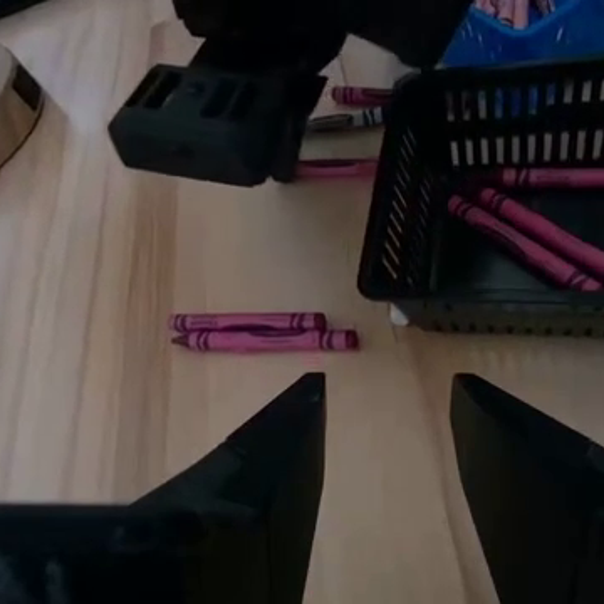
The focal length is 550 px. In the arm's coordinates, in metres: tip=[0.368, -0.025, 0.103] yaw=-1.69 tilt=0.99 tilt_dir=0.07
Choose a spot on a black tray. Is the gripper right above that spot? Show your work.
Black tray: at (593, 185)
Where the gripper would land: (457, 524)
Error right in the image ≈ 0.078 m
Error up in the image ≈ 0.136 m
Image right, in the arm's axes = (cos(yaw), sin(yaw)) = (cos(-1.69), sin(-1.69)) = (-0.119, -0.993)
Image up, in the arm's axes = (-sin(yaw), cos(yaw)) = (0.993, -0.119)
Move = error right · image right + error up · image up = 0.078 · (-0.119, -0.993) + 0.136 · (0.993, -0.119) = (0.126, -0.094) m
Target = tip + move = (0.368, -0.025) + (0.126, -0.094) = (0.494, -0.119) m
Distance to move = √(0.126² + (-0.094)²) = 0.157 m
Lined up (within 0.02 m)? 0.157 ≥ 0.02, so no
